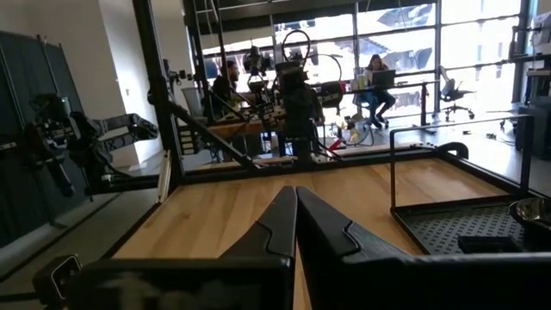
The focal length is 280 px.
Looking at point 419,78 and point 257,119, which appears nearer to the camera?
point 257,119

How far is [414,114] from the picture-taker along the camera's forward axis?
14.210ft

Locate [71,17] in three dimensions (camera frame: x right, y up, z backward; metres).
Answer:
(-2.192, 1.460, -2.996)

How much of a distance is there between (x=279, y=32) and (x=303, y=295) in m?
4.475

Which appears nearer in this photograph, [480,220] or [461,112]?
[480,220]

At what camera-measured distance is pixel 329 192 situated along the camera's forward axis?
2.057ft

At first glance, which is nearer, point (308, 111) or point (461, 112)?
point (308, 111)

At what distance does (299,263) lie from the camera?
0.403 meters

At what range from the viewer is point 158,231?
0.548 metres

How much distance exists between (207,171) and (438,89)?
451.2cm

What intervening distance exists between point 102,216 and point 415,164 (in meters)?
2.830

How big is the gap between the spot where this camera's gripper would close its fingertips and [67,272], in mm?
432

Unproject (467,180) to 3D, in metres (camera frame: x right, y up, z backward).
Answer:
(0.413, -0.059, -0.597)

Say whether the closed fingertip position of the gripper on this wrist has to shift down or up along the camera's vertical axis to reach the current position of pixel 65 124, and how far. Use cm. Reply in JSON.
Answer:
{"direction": "up", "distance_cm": 9.9}

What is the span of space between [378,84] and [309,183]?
12.041 ft

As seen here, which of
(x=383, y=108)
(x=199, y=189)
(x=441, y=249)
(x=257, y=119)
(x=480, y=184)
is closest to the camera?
(x=441, y=249)

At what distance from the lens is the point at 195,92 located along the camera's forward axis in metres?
2.672

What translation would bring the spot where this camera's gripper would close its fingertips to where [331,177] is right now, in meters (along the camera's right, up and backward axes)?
(0.136, -0.044, -0.606)

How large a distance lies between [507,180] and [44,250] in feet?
9.338

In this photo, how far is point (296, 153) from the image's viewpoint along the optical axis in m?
0.783

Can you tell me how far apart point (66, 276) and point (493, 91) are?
541.0 centimetres

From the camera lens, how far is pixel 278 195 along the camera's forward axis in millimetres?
95

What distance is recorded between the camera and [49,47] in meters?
2.773

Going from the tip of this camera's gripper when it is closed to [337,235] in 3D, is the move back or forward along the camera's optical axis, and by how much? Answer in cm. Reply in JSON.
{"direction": "back", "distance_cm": 4.1}

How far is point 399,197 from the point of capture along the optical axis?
1.839 ft

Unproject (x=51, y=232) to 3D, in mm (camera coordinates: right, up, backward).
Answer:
(-1953, -700, -2433)

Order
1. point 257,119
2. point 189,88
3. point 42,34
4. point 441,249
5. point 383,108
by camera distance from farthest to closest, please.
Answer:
point 383,108 > point 42,34 > point 189,88 > point 257,119 > point 441,249
